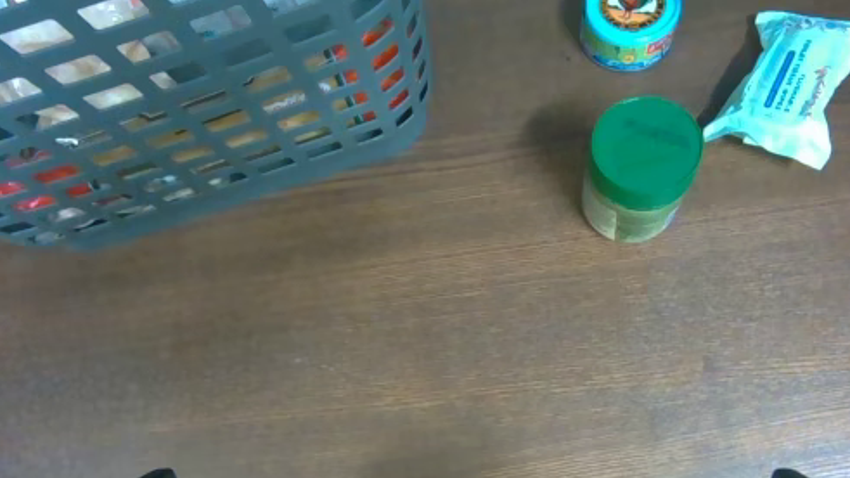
Prompt: Someone meant to say 'the right one' of the green-lidded jar at pixel <648, 141> and the white-blue pouch at pixel <814, 45>, as the camera sees them, but said 'the left one' by mistake. Which did they intend, the white-blue pouch at pixel <814, 45> or the green-lidded jar at pixel <648, 141>?
Options: the white-blue pouch | the green-lidded jar
Response: the white-blue pouch

Prompt: If the green-lidded jar at pixel <648, 141> and the white-blue pouch at pixel <814, 45> traded places in a tray, with the green-lidded jar at pixel <648, 141> moving to where the white-blue pouch at pixel <814, 45> is, which way in the image would the green-lidded jar at pixel <648, 141> move, left or right?
Options: right | left
Response: right

Prompt: Treating the picture as a map oriented with north at the top, which is further south: the green-lidded jar at pixel <648, 141> or the white-blue pouch at pixel <814, 45>?
Options: the green-lidded jar | the white-blue pouch
Response: the green-lidded jar

